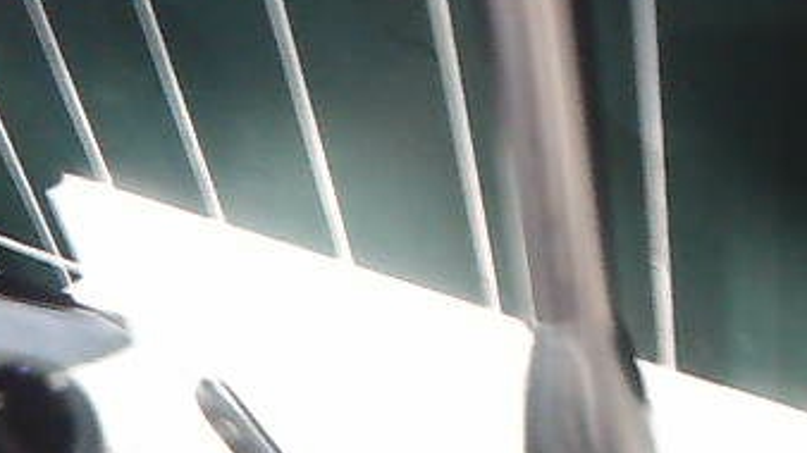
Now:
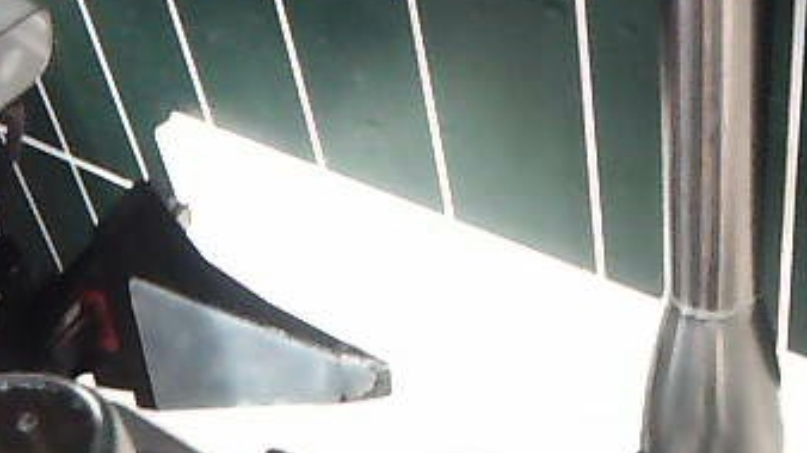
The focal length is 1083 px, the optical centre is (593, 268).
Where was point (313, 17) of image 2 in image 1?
[199, 74]
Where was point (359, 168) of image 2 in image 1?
[254, 219]
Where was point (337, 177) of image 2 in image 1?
[235, 230]
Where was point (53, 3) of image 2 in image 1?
out of view
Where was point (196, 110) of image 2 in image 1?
[90, 172]
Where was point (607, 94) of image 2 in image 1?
[484, 134]
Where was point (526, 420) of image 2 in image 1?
out of view
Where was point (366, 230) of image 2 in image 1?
[267, 280]
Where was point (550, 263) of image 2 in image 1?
[444, 302]
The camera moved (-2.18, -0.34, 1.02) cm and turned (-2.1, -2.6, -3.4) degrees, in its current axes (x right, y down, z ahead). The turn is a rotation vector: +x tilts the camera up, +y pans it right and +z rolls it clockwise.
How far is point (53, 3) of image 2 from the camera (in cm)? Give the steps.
Same point in image 1: out of view, so can't triangulate
Depth by eye ≈ 55.5 cm
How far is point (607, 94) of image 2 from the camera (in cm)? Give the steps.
Same point in image 1: (484, 134)
Lens distortion: small
With the camera's turn undone = (484, 134) rotated by (2.1, 2.6, 3.4) degrees = (542, 89)
Disparity in x = 542 - 607 = -65 px
Pixels from centre = 542 - 593 = -51 px
Depth = (focal length * move right - pixels from centre * move ahead) / disparity = (1083 * (-2.18) - (-51) * 1.02) / (-65) = (-2360.94 - (-52.02)) / (-65) = -2308.92 / (-65) = 35.5 cm
